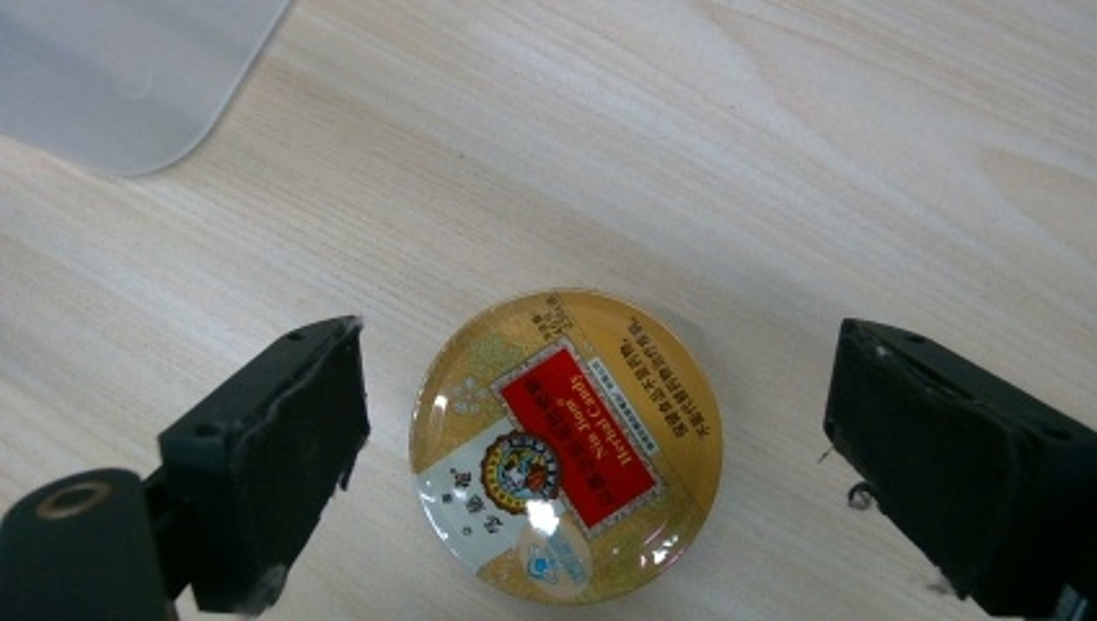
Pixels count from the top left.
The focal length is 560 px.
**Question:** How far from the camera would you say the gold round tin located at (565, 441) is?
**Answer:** Maybe 0.128 metres.

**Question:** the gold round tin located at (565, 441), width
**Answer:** Just about 0.071 metres.

